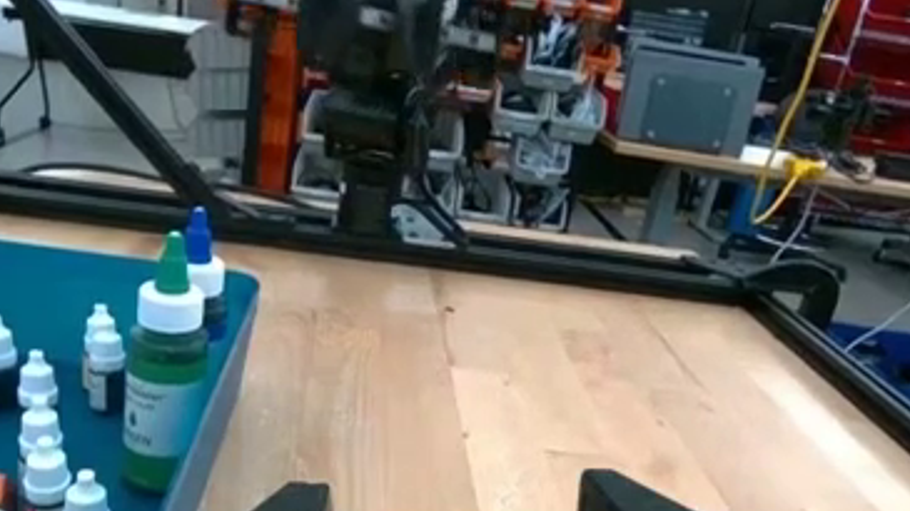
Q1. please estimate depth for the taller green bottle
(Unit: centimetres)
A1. I'd estimate 34.5 centimeters.

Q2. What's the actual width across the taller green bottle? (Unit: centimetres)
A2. Something like 3.3 centimeters.

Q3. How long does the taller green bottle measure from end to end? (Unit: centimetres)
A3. 11.7 centimeters end to end.

